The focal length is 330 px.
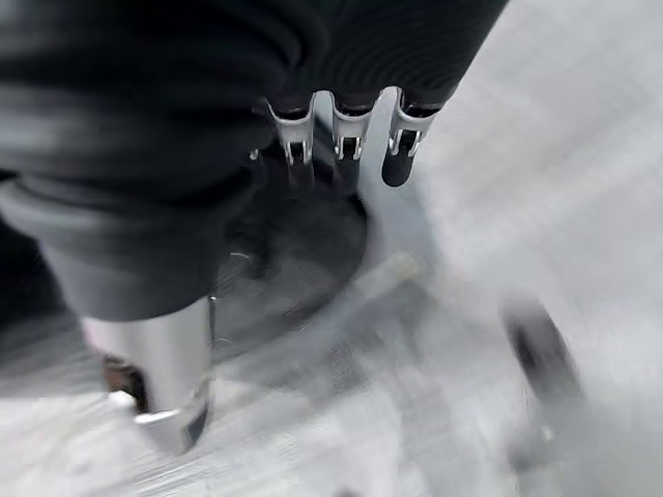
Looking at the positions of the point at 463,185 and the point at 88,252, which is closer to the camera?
the point at 88,252

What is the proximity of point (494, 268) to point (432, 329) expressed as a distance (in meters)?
0.141

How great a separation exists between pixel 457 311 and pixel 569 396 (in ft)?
0.593

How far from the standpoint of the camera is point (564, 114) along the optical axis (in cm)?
54.8

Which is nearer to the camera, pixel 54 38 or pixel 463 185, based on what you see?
pixel 54 38

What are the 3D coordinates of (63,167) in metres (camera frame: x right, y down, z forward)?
(-0.035, -0.013, 0.045)

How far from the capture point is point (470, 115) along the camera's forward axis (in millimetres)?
613

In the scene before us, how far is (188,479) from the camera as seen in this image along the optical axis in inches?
25.67

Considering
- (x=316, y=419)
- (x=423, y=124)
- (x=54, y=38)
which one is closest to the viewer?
(x=54, y=38)

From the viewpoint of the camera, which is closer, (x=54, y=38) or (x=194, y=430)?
(x=54, y=38)

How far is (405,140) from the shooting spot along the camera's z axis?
0.131 metres

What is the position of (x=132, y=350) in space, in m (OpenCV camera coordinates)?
(-0.047, 0.023, 0.085)

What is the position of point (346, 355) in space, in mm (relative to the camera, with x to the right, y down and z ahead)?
(57, 166, 588)

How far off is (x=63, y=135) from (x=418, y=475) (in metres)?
0.594

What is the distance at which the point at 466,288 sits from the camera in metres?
0.540

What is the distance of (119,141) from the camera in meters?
0.046

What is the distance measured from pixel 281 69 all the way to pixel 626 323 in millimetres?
600

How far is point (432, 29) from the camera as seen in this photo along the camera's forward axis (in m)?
0.064

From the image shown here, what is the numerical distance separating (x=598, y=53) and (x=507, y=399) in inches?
23.55

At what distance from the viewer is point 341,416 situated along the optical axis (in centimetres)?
56.2

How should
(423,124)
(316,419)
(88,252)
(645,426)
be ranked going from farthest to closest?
(316,419) > (645,426) > (423,124) > (88,252)

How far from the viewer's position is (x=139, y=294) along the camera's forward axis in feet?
0.237

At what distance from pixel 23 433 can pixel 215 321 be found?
900 millimetres
